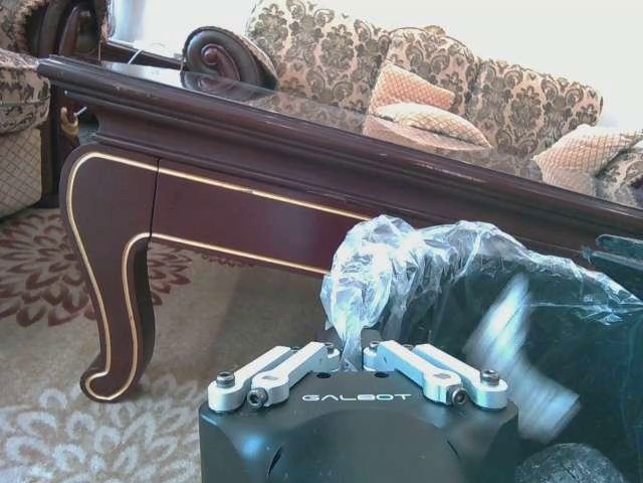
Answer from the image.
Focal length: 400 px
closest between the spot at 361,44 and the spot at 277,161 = The spot at 277,161
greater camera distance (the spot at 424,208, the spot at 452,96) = The spot at 452,96
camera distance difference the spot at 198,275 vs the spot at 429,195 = 21.6 inches
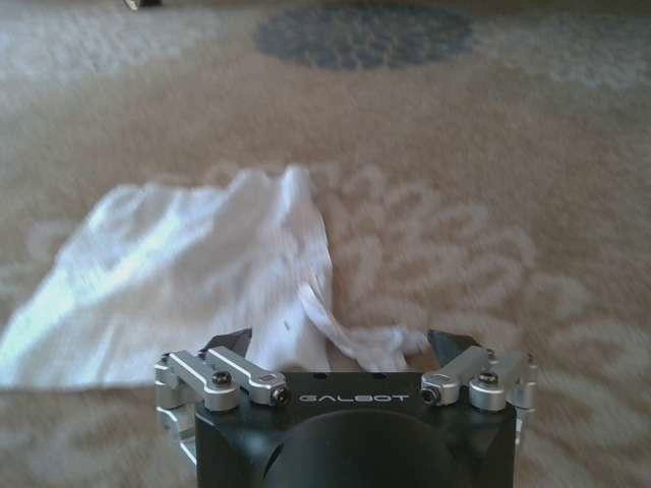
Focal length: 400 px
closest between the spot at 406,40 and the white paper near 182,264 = The white paper near 182,264
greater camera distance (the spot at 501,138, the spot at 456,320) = The spot at 501,138
